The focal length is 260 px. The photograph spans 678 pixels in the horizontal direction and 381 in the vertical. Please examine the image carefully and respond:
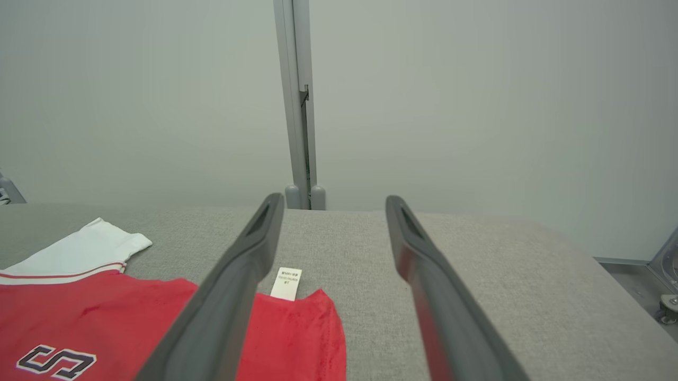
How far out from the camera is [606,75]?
483 mm

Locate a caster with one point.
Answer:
[668,309]

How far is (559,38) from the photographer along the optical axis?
46.3 centimetres

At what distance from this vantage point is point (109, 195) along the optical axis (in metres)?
0.779

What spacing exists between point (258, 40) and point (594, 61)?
0.665 meters

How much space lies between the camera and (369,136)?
60.7cm

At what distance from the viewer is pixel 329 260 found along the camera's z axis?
0.311 meters

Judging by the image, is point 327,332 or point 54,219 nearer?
point 327,332

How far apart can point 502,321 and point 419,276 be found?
0.241 meters

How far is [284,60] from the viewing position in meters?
0.540

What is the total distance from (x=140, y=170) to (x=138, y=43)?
34.2cm

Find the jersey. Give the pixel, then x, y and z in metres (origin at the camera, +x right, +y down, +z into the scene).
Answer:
(106, 323), at (-0.211, 0.124, 0.225)

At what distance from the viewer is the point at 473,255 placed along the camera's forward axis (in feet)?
1.057

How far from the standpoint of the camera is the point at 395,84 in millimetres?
541

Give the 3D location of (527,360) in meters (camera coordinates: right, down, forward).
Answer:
(0.163, 0.148, 0.212)

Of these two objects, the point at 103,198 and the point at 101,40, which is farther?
the point at 103,198

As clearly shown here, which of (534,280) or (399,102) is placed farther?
(399,102)

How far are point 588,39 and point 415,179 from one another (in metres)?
0.426

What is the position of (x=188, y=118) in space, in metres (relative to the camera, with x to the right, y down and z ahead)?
(-0.362, -0.169, 0.623)
